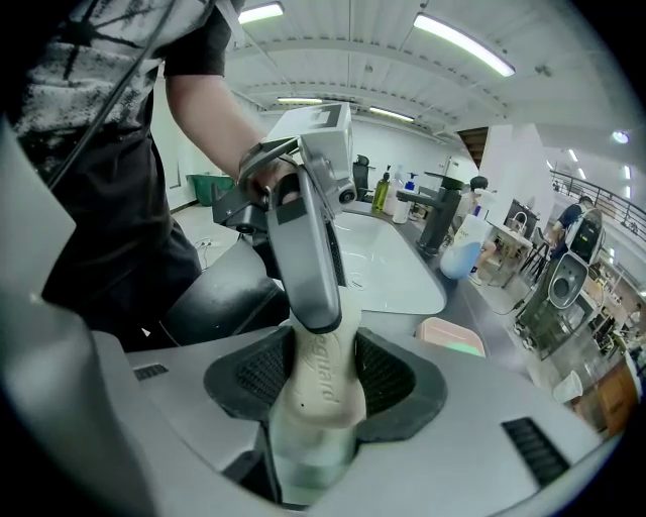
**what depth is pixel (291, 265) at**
9.2 cm.

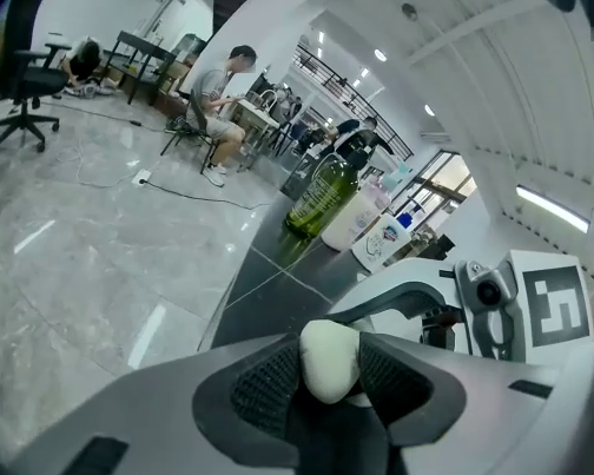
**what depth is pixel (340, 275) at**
26.3 cm.

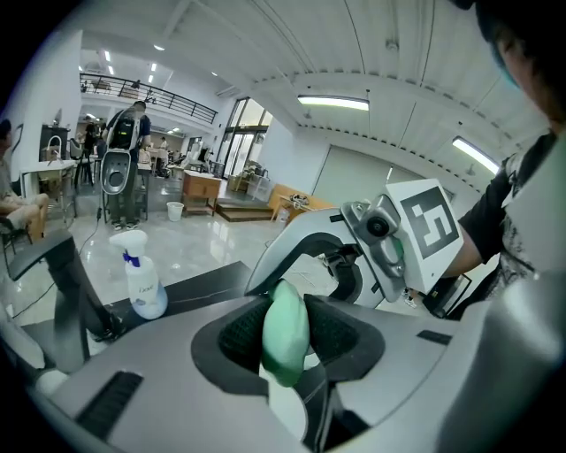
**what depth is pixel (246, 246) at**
203.8 cm.

